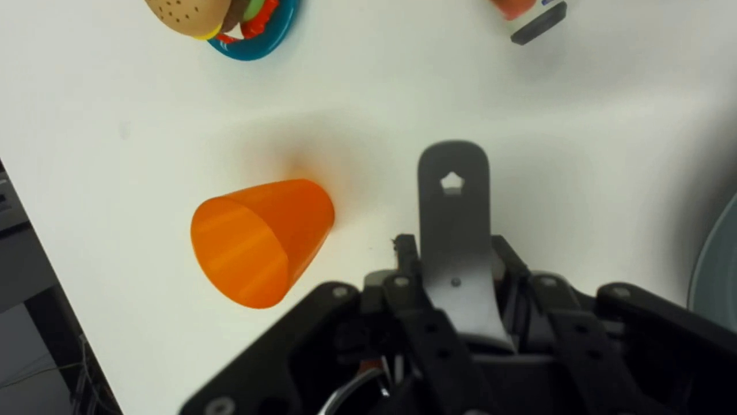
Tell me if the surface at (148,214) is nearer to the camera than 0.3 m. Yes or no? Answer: no
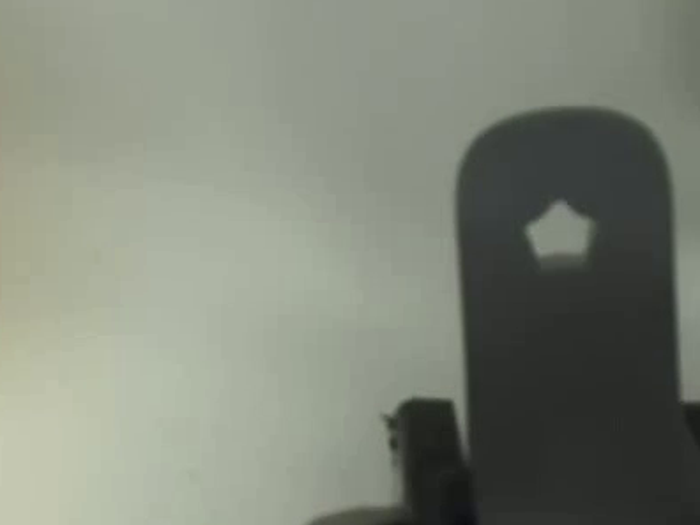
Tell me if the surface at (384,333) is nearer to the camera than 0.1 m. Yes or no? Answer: no
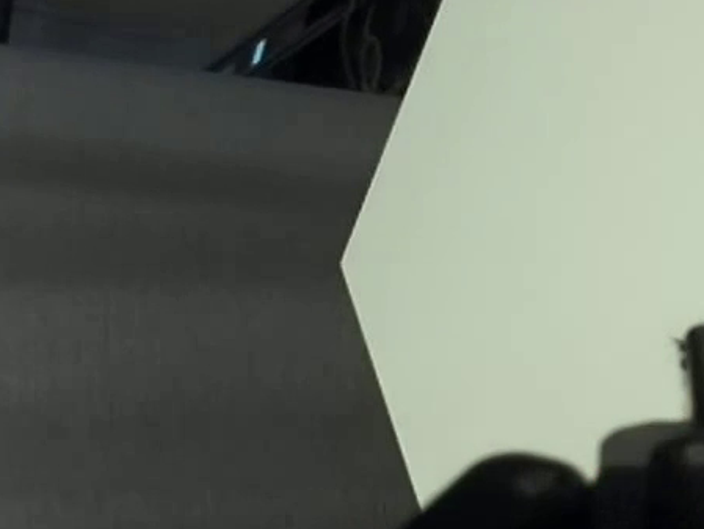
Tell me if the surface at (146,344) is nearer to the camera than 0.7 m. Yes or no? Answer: no
